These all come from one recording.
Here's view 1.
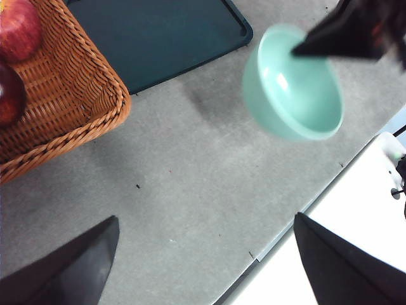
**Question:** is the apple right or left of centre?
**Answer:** left

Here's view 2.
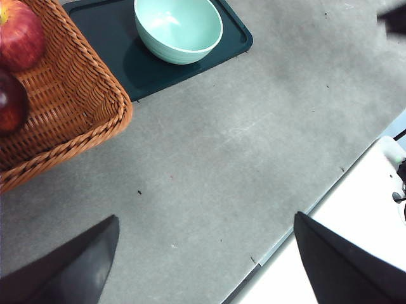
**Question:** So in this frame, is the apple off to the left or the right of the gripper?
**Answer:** left

